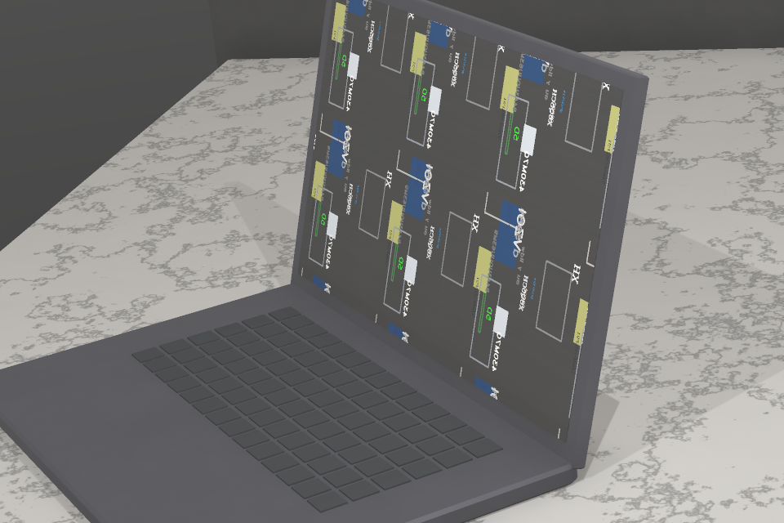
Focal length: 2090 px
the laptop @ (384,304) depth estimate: 1.3 m
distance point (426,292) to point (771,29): 0.7 m
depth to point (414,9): 1.2 m
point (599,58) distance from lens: 1.8 m
